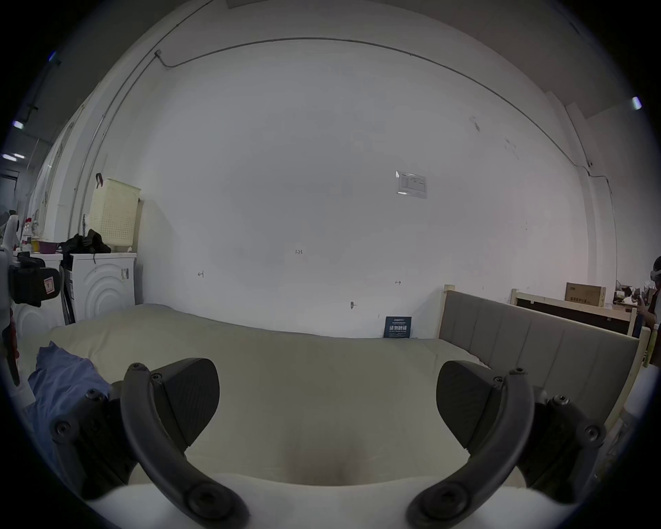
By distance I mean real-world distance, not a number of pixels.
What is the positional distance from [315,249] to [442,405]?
3.531ft

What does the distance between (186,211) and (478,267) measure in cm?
212.1

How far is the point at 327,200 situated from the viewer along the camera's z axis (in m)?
1.12

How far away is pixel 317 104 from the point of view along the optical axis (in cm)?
108.9

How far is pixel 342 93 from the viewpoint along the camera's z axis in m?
1.09

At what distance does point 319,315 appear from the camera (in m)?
1.13

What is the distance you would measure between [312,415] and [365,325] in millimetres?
766

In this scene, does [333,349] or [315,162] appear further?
[315,162]

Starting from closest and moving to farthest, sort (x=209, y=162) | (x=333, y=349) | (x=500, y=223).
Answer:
1. (x=333, y=349)
2. (x=209, y=162)
3. (x=500, y=223)

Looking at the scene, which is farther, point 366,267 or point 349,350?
point 366,267

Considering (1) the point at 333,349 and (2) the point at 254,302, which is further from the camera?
(2) the point at 254,302

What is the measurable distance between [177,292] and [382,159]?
1.66m

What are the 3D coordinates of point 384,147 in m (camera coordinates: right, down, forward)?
(0.360, -0.783, 1.127)

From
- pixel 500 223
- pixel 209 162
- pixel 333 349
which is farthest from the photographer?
pixel 500 223

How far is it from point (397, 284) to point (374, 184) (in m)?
0.63

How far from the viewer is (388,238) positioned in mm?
1146

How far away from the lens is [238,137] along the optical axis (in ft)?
3.50

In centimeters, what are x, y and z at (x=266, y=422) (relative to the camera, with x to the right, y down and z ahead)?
(-16.4, 40.0, 37.4)

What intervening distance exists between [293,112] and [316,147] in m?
0.37

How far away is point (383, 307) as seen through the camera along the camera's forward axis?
1.15 m

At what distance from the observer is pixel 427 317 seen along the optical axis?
1.17 m

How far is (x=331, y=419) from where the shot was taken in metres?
0.42

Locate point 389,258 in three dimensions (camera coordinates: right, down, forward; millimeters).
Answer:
(355, -41, 1149)
